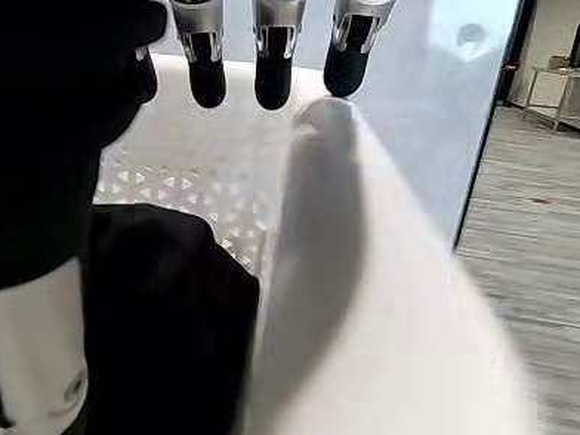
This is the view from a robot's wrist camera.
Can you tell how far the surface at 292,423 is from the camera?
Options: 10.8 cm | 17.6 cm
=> 10.8 cm
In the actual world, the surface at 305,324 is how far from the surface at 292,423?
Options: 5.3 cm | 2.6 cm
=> 2.6 cm
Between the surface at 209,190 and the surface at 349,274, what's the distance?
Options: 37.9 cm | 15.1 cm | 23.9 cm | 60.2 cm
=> 15.1 cm
